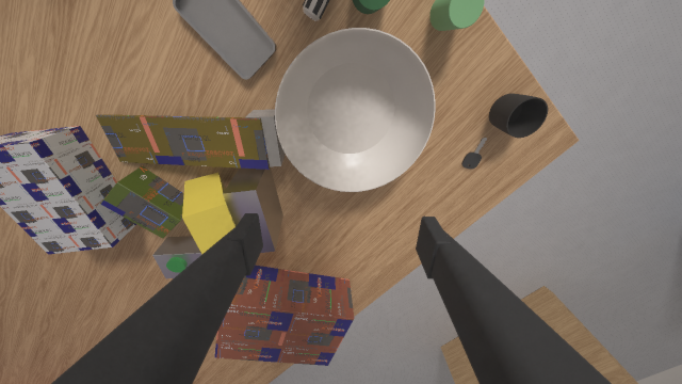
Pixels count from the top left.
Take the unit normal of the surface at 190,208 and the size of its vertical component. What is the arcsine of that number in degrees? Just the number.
0
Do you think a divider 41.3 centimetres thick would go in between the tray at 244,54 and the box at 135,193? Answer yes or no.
no
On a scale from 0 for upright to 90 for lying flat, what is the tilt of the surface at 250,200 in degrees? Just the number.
90
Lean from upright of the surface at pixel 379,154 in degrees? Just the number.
49
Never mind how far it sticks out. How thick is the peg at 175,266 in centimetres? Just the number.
2.9
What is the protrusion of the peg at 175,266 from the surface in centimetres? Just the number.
0.8
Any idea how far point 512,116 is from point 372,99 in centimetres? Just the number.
21.6
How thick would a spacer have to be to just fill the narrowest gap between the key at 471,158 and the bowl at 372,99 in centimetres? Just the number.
11.7
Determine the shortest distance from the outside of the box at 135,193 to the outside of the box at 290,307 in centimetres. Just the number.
13.2
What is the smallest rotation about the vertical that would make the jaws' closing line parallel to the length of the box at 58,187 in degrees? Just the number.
84
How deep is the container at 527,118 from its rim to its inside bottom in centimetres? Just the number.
4.2
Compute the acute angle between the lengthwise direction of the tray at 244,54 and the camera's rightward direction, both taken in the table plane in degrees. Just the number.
50
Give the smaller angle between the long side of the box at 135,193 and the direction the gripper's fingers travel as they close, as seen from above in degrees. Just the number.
48
